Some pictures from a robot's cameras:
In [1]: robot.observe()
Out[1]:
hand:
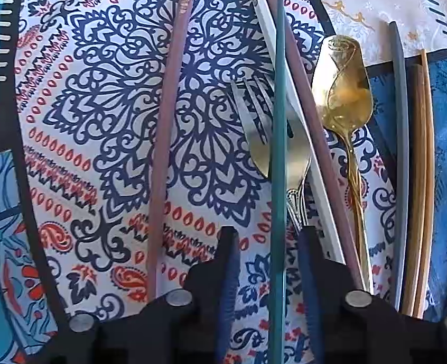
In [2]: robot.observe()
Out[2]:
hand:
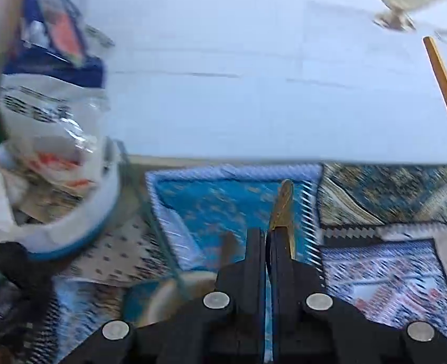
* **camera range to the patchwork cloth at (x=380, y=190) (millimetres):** 437
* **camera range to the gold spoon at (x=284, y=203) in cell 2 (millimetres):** 132
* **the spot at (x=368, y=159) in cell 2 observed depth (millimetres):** 421
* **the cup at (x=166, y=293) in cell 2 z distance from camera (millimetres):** 261
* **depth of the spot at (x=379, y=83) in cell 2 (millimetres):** 342
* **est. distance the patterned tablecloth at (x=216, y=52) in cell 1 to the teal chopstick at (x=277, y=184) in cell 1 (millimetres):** 74
